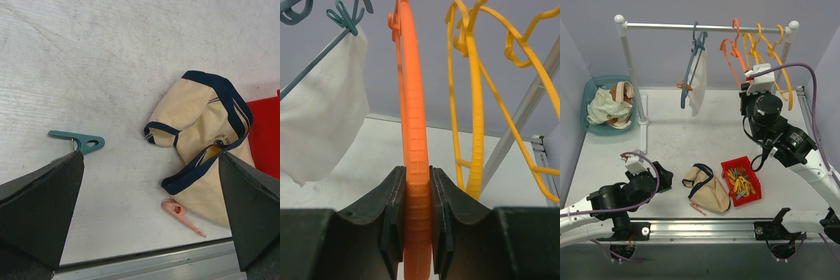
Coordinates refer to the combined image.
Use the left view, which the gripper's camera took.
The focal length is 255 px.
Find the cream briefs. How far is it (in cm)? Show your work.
Location: (204, 144)
Edges: (176, 200), (226, 80)
Size in pixels = √((226 − 176)² + (200 − 80)²) = 130 px
Actual size ≈ 15.5 cm
Depth = focal length × actual size ÷ size in pixels = 255 × 15.5 ÷ 130 = 30.4 cm
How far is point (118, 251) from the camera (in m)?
0.289
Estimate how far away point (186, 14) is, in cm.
36.3
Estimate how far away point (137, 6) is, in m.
0.325
